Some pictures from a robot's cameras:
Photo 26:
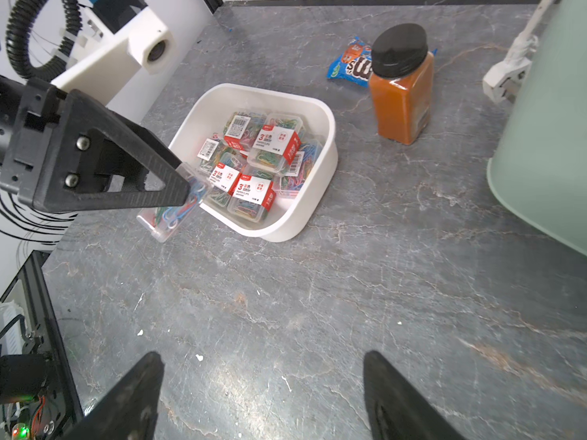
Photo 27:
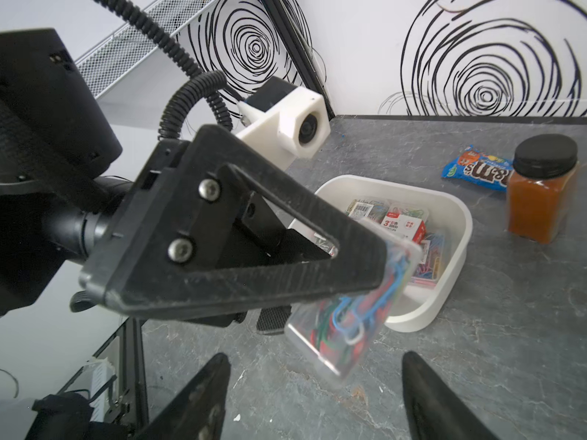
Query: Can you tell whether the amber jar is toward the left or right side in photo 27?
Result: Right
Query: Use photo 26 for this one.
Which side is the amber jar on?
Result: Right
